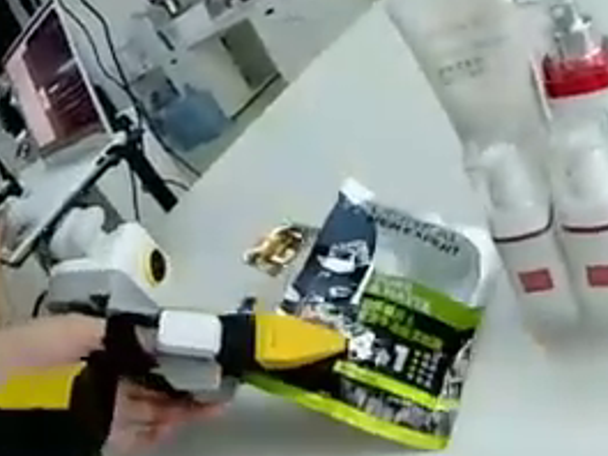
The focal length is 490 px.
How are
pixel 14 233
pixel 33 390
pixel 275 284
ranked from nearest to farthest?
pixel 33 390, pixel 275 284, pixel 14 233

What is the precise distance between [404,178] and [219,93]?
3.48 meters

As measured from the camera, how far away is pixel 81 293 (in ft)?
0.87

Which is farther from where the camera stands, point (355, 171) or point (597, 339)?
point (355, 171)

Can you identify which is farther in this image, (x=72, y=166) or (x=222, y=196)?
(x=72, y=166)

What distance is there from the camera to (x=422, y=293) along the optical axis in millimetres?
274

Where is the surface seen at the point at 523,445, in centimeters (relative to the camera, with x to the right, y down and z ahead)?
(10.1, 11.0, 20.1)

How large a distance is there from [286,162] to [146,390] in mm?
409

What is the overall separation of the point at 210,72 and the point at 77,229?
11.894 ft

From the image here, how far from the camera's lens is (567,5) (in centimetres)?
16.4

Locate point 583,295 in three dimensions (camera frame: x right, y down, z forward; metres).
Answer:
(0.128, 0.036, 0.197)

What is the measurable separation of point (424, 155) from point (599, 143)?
0.977 feet

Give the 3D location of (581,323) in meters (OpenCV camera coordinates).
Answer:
(0.137, 0.053, 0.213)

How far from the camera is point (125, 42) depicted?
12.473 ft

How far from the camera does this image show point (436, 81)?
0.22 meters

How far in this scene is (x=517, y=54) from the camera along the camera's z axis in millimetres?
191

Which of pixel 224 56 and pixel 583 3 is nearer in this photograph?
pixel 583 3

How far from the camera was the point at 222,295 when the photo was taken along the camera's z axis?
46.4cm

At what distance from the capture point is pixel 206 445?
1.050ft

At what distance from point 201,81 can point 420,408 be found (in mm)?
3674

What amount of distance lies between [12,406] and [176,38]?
3953 mm

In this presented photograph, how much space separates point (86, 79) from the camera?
2.093 feet

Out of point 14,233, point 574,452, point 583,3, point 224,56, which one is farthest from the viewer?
point 224,56
